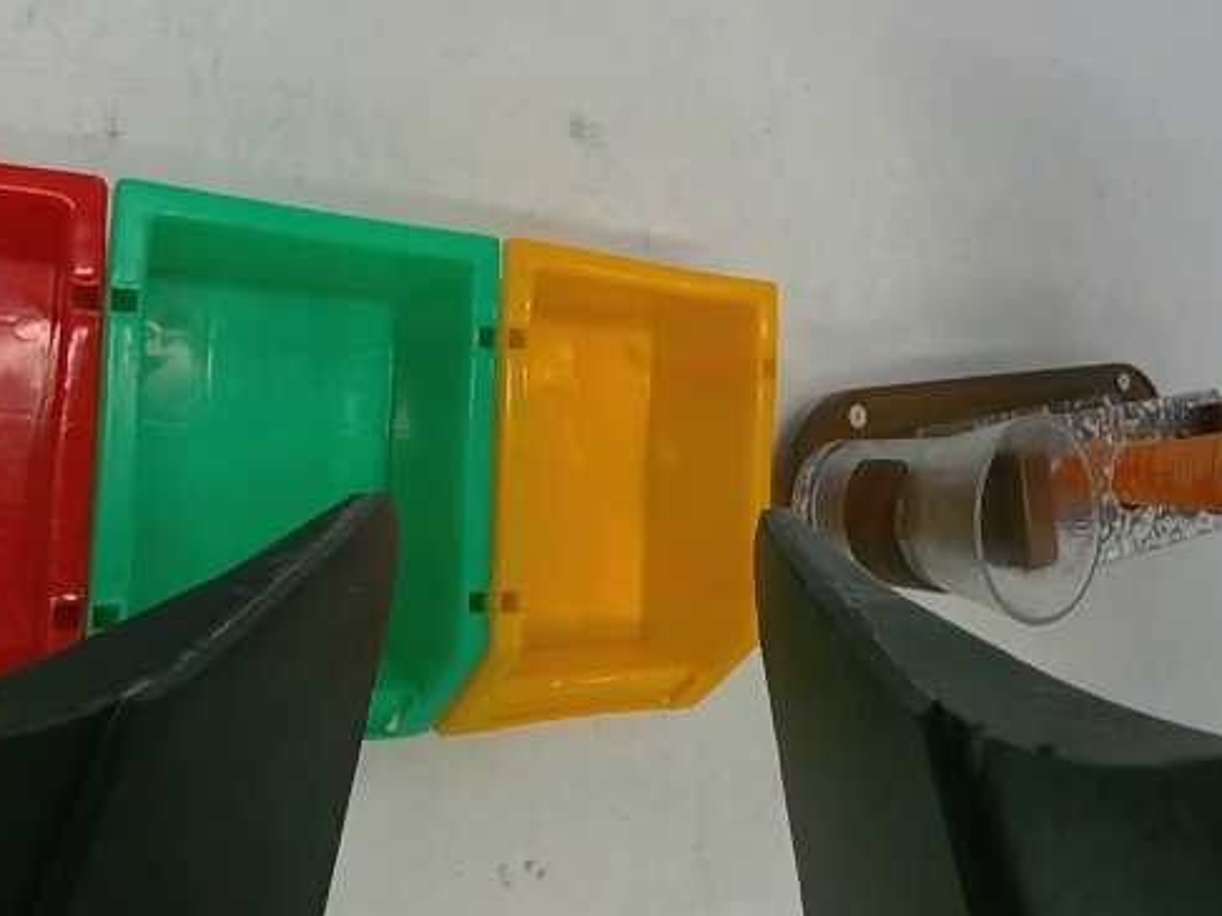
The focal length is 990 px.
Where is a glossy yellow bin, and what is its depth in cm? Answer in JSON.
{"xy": [636, 362], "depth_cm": 44.8}
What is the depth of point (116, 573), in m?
0.27
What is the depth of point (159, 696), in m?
0.08
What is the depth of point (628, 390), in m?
0.45
